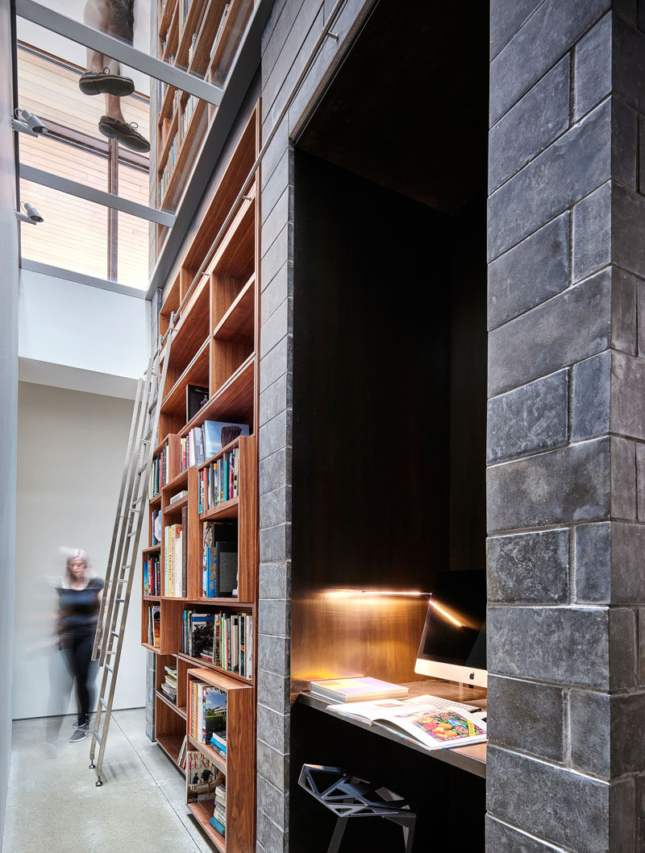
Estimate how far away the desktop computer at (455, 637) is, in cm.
177.2
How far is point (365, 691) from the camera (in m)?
1.764
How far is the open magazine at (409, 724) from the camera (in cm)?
139.2
